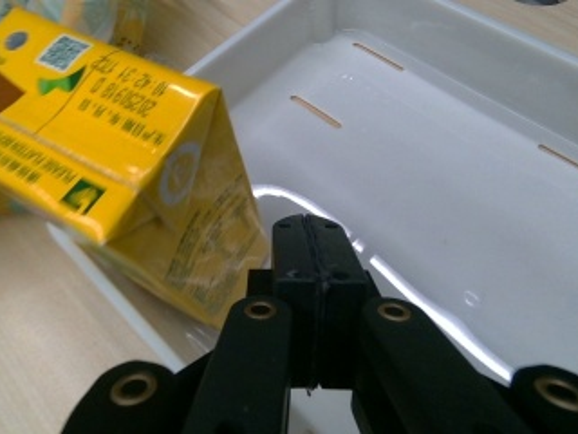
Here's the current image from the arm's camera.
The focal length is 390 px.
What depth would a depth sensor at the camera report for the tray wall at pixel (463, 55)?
Around 21.0 cm.
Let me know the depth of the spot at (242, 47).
Around 20.1 cm.
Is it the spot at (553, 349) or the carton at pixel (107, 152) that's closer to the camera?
Looks like the carton at pixel (107, 152).
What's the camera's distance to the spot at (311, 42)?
It's about 24.0 cm away.
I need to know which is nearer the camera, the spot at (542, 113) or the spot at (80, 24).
The spot at (80, 24) is nearer the lens.
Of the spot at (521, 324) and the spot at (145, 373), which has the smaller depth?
The spot at (145, 373) is the nearer one.
